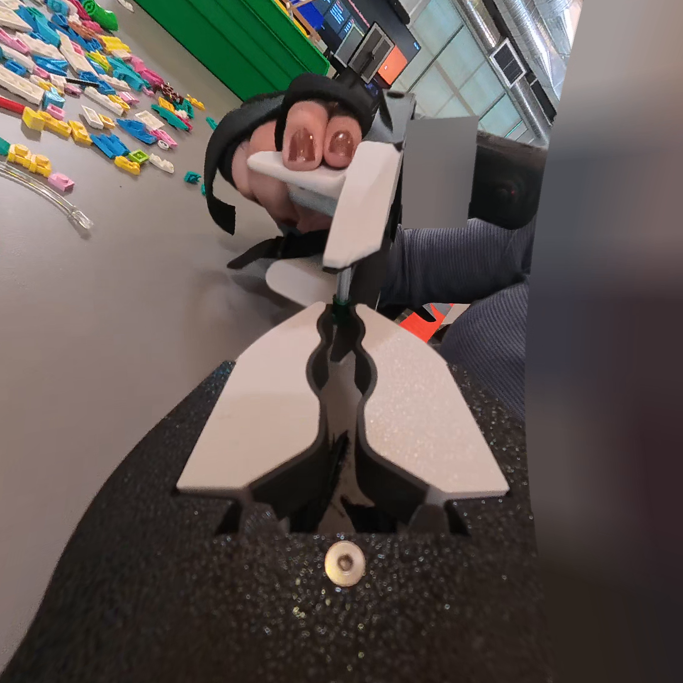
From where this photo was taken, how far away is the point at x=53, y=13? 10.9 inches
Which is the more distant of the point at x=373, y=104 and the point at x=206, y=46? the point at x=206, y=46
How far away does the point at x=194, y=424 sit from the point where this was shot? 3.0 inches
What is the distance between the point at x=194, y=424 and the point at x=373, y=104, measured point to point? 6.7 inches
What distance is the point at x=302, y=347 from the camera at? 4.0 inches
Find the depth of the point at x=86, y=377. 5.1 inches
